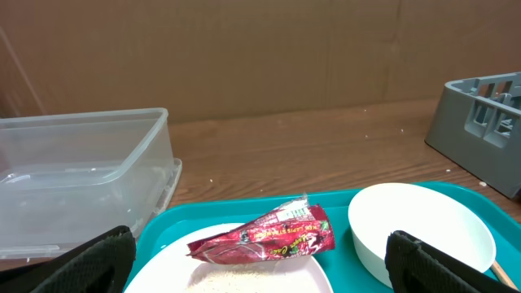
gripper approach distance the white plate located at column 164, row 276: 4.2 inches
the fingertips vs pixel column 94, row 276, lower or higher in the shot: higher
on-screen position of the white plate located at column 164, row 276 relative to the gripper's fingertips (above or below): below
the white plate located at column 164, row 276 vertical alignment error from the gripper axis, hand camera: down by 6.2 inches
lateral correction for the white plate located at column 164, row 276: left by 3.8 inches
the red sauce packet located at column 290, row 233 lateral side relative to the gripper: right
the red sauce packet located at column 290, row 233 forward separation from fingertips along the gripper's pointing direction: 4.6 inches
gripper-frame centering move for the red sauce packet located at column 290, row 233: right by 1.1 inches / down by 4.3 inches
